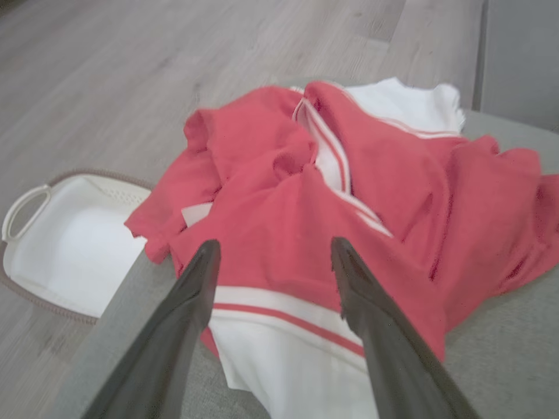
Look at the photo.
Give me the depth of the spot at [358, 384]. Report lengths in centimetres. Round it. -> It's about 11 centimetres away.
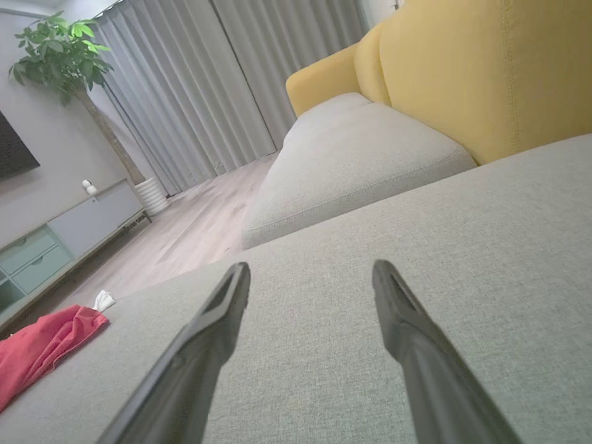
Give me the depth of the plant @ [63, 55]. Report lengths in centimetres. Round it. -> It's about 292 centimetres away.
